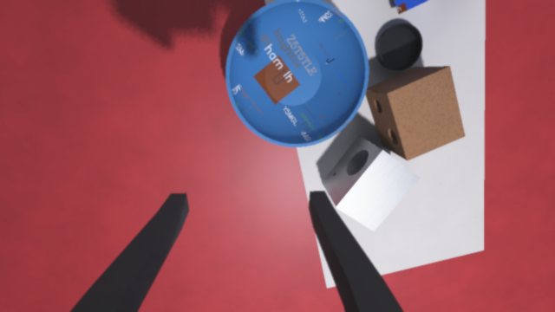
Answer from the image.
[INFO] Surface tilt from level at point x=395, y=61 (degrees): 0°
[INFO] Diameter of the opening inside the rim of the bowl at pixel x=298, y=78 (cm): 15 centimeters
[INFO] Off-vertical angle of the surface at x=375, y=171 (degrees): 90°
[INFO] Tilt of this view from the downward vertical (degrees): 18°
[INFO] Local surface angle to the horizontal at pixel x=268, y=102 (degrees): 36°
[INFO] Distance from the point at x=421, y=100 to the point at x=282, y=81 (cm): 16 centimeters
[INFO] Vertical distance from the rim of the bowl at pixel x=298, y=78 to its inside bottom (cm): 4 centimeters
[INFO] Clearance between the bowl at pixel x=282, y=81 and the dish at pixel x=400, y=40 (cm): 4 centimeters
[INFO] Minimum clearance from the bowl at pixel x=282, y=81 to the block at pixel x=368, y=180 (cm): 4 centimeters
